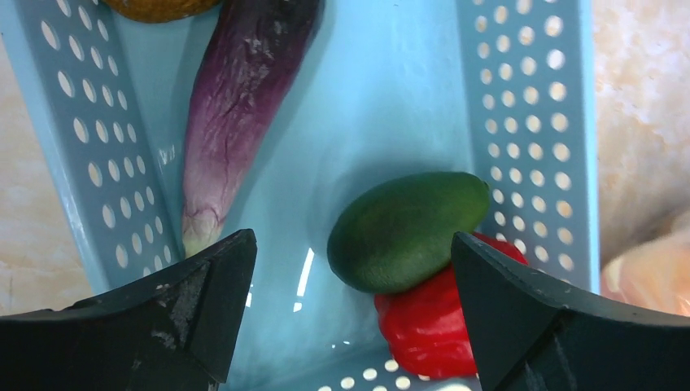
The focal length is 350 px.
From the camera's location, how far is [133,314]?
0.07 m

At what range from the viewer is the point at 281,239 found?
209 millimetres

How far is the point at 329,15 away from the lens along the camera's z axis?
19.8 cm

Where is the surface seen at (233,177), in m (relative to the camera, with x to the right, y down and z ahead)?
(-0.056, -0.008, 0.168)

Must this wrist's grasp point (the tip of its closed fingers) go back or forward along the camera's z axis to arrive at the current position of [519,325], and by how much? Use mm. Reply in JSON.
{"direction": "back", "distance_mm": 62}

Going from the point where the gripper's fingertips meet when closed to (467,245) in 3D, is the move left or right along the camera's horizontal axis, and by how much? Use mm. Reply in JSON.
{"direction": "right", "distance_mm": 42}

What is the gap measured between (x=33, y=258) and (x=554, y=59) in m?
0.27

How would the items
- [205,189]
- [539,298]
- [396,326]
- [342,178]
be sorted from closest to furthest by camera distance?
[539,298] < [205,189] < [396,326] < [342,178]

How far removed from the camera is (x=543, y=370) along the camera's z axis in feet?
0.25

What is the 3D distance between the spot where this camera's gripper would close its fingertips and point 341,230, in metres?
0.04

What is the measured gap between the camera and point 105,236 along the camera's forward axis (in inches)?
4.63

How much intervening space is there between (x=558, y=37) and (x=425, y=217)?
0.10 meters

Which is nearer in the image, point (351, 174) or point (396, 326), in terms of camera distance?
point (396, 326)

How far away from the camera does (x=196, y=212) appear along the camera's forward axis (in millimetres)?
168

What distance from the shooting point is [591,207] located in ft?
0.55

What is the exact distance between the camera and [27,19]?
0.329ft

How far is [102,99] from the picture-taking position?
0.14 m

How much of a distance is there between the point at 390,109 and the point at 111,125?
145mm

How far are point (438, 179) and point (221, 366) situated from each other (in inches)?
5.32

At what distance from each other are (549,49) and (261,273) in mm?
192

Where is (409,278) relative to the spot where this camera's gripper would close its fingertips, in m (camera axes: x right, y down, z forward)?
(0.031, 0.024, 0.035)

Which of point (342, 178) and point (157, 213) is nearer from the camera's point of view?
point (157, 213)

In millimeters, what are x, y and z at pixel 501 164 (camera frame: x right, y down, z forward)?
(92, -19, 215)

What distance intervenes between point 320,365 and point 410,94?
18.2 centimetres

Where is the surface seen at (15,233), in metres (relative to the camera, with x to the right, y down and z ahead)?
(-0.166, 0.019, 0.171)

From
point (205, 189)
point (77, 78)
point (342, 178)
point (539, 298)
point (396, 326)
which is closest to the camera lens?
point (539, 298)

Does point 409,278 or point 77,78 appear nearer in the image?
point 77,78
